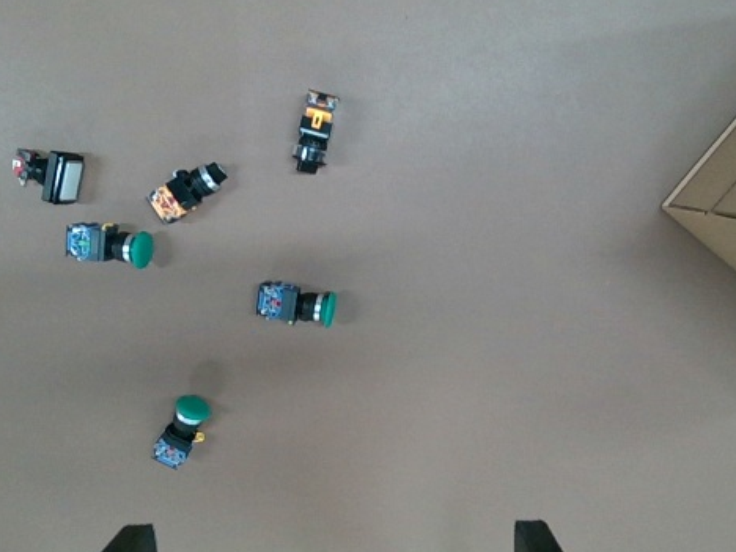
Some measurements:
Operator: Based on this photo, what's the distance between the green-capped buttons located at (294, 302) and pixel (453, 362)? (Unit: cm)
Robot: ~18.5cm
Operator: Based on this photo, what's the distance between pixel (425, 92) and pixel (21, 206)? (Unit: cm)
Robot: ~43.0cm
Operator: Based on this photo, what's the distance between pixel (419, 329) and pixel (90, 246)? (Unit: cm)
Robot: ~34.6cm
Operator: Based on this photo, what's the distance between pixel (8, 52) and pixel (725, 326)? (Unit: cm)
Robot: ~78.8cm
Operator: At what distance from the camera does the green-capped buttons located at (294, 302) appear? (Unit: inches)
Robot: That's 24.5in.
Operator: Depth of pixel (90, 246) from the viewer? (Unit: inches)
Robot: The depth is 24.1in.
